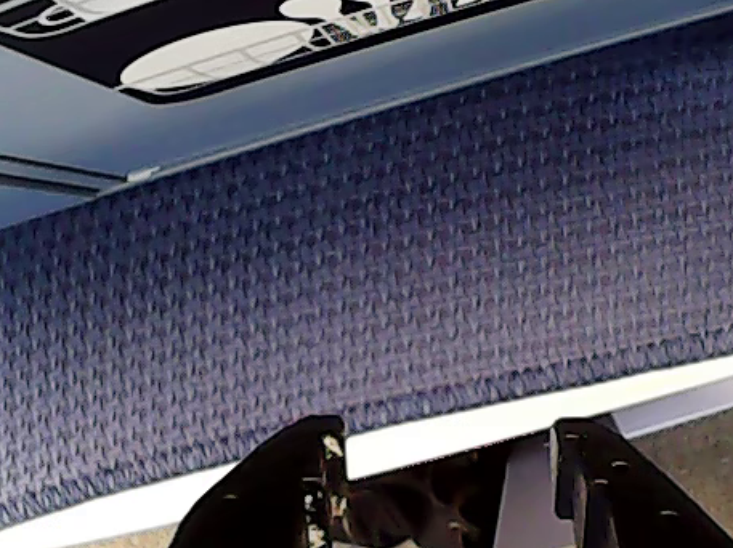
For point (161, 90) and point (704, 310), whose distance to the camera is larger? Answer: point (704, 310)
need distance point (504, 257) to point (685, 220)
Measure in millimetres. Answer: 42
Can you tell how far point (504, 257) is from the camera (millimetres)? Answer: 238
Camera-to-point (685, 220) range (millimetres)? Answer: 232
